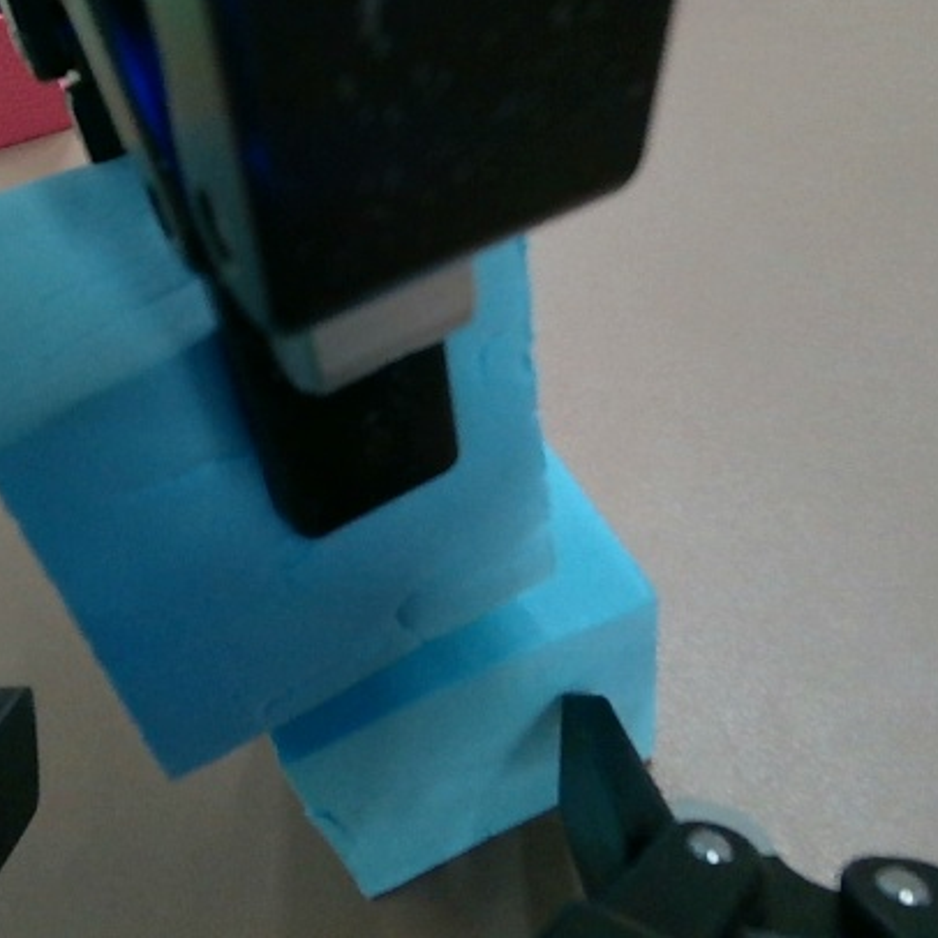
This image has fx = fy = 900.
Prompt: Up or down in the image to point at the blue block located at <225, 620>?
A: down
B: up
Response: B

